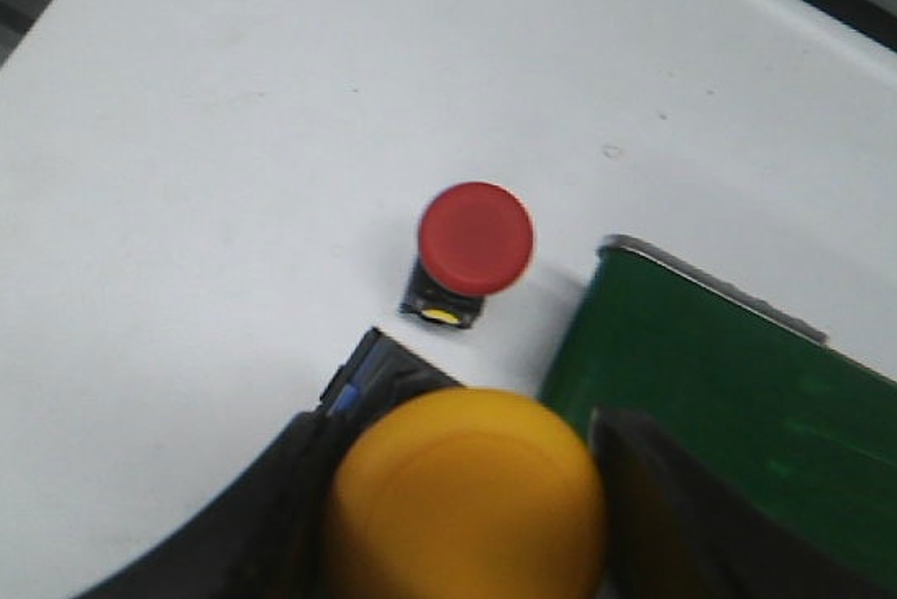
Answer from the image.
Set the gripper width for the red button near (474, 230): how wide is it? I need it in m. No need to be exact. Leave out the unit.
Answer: 0.04
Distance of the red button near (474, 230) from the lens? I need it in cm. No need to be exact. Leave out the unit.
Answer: 26
